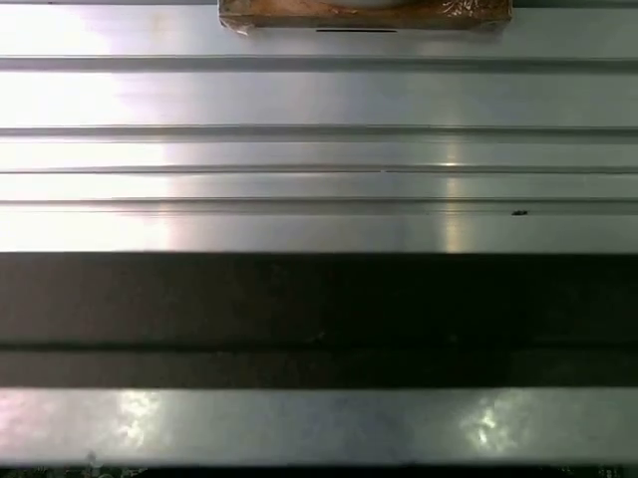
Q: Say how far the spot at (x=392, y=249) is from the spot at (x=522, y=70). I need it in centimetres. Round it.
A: 12 cm
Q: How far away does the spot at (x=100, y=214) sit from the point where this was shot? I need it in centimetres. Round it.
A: 21 cm
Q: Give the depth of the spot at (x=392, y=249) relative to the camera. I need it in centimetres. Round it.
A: 21 cm
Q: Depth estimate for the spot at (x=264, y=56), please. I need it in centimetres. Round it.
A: 22 cm
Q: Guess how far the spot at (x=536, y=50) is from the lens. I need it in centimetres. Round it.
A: 22 cm
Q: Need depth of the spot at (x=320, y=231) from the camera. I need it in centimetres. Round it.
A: 21 cm
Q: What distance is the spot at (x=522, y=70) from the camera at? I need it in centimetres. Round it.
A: 22 cm
